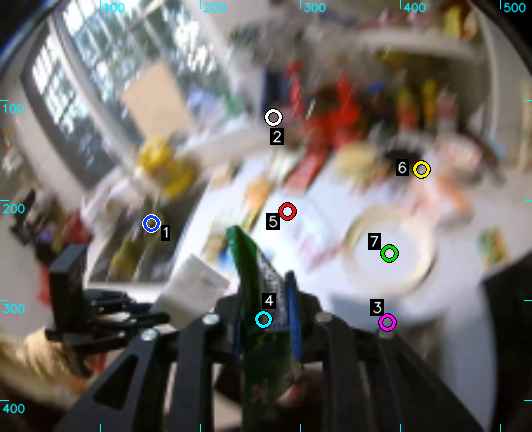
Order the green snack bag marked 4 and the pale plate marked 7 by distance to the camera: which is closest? The green snack bag.
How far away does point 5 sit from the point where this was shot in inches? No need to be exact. Approximately 17 inches.
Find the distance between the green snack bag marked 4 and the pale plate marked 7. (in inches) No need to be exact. Approximately 11 inches.
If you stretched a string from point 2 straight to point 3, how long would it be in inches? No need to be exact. Approximately 22 inches.
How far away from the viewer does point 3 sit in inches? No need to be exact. Approximately 9 inches.
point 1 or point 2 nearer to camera Point 2.
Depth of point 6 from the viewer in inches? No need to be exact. Approximately 11 inches.
